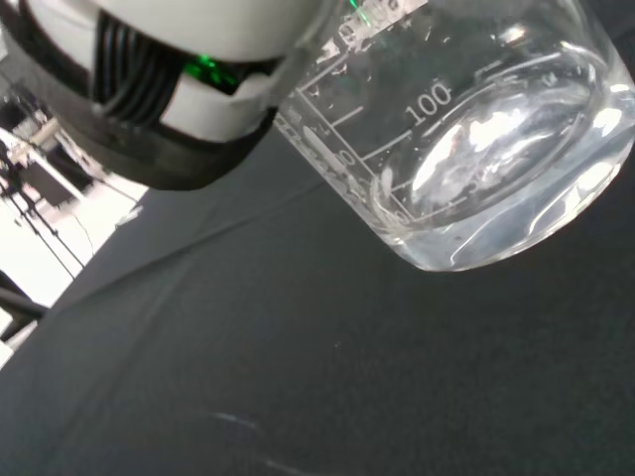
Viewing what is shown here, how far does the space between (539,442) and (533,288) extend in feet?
0.24

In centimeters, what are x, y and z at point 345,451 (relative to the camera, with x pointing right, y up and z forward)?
(1.0, -8.6, 24.5)

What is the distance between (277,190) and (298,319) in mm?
203

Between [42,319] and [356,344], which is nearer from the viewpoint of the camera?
[356,344]

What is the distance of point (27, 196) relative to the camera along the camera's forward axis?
506.8cm

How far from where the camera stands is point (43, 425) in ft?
1.45

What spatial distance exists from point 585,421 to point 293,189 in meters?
0.34

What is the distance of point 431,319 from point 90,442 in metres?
0.24

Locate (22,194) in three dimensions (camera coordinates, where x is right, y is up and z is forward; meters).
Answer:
(-2.459, 0.367, 5.058)

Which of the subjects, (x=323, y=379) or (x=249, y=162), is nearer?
(x=323, y=379)

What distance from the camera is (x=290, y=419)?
28.0cm

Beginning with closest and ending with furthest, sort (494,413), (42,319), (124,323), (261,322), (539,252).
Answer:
(494,413)
(539,252)
(261,322)
(124,323)
(42,319)

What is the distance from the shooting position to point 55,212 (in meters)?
5.16

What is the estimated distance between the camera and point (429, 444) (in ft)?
0.73

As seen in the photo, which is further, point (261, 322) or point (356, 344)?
point (261, 322)

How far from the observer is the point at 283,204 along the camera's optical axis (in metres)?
0.49

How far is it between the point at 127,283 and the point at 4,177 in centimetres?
500.3

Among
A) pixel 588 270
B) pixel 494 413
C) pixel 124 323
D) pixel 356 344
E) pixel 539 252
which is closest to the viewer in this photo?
pixel 494 413

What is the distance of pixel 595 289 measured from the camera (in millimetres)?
231

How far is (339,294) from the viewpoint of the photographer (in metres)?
0.34

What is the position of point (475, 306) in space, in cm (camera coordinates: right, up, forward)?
(6.7, -2.9, 26.2)

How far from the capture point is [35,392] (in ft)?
1.65

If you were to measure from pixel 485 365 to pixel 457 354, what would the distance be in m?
0.01
